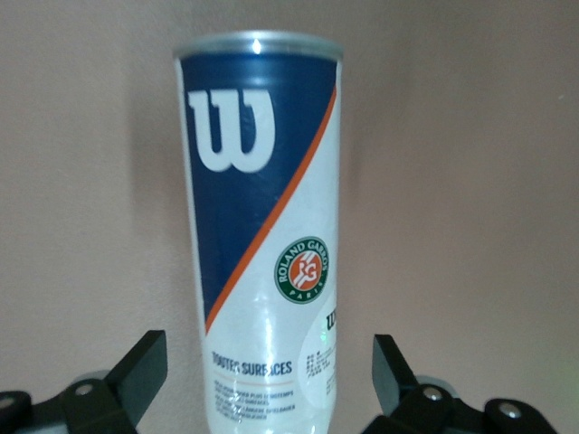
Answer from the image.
Required end-effector translation to the can located at [261, 234]? A rough figure will do. Don't use digits. -> left by zero inches, up by two inches and back by one inch
